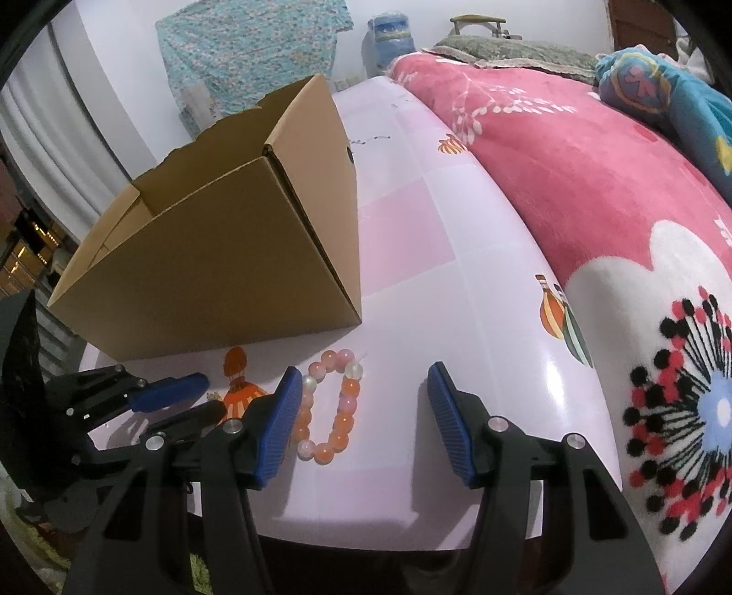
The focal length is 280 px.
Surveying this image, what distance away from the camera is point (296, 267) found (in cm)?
12.3

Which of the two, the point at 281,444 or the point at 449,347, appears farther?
the point at 449,347

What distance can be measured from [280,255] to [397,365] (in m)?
0.078

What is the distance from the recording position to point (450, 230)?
0.169 metres

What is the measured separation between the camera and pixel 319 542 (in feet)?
0.329

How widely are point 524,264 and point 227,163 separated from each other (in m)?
0.314

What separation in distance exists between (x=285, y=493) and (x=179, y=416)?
73 millimetres

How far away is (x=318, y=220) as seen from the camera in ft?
0.385

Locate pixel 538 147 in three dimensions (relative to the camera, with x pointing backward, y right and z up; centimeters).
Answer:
(-17.0, 14.2, 12.6)

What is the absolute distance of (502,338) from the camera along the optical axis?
11.9cm

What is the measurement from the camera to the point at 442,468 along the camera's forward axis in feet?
0.341

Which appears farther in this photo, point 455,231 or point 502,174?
point 502,174

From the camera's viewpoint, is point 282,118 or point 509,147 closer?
point 282,118

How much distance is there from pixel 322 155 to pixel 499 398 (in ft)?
0.507

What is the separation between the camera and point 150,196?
11.18 inches

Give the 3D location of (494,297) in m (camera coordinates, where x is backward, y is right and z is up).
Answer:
(-0.132, 0.067, 0.003)

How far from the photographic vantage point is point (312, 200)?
0.374ft
